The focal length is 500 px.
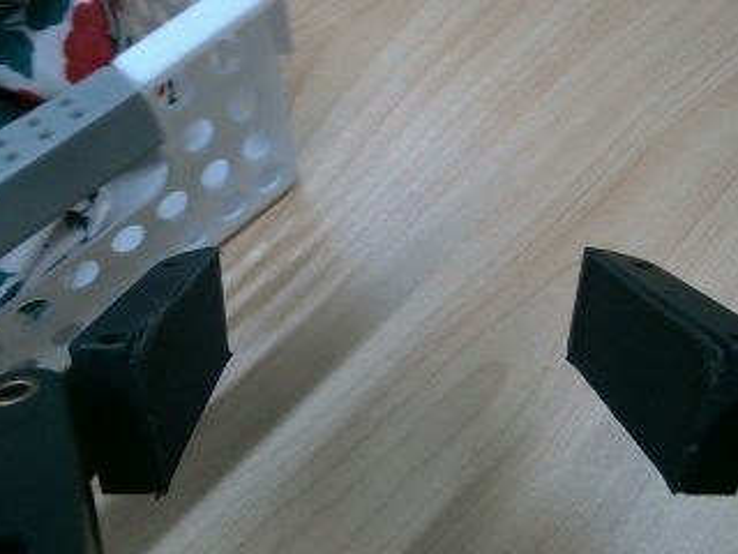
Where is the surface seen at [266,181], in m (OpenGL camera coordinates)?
(-0.031, 0.029, -0.152)

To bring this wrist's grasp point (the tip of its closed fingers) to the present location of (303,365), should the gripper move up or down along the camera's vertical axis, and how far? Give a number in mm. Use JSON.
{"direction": "down", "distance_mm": 23}

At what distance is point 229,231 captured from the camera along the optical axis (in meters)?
0.155

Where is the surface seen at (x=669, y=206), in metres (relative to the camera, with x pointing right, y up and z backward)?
(0.092, 0.022, -0.154)

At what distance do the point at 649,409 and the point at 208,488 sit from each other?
0.340 feet

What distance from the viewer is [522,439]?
0.128 metres

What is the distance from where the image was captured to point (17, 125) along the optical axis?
84 millimetres

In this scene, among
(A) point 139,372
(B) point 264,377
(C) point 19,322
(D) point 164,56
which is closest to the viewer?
(A) point 139,372

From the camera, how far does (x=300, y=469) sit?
128 millimetres

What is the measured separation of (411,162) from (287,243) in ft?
0.165

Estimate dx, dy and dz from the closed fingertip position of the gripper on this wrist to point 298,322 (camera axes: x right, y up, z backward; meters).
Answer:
(-0.028, -0.011, -0.034)

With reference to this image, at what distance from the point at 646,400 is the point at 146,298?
81 millimetres

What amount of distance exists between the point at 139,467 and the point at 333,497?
6.6 cm

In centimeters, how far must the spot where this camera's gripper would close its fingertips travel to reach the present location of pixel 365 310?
3.6

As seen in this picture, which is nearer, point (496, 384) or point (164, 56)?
point (164, 56)

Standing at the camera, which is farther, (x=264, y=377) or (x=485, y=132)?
(x=485, y=132)

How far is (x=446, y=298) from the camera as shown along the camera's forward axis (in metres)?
0.146

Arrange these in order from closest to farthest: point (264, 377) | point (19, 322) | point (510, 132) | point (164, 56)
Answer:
point (164, 56) → point (19, 322) → point (264, 377) → point (510, 132)

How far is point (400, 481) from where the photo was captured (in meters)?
0.125

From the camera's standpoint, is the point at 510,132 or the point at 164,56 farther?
the point at 510,132

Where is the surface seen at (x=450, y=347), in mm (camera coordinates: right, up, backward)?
(23, -20, -140)

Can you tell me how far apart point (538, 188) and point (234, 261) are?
100 mm

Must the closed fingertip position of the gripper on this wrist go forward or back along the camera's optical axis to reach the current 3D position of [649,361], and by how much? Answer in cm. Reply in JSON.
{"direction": "back", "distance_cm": 3.2}

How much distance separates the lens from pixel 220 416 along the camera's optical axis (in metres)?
0.136

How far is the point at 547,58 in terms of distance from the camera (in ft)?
0.615

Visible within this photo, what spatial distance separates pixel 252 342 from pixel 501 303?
0.238 ft

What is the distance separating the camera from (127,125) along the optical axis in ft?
0.296
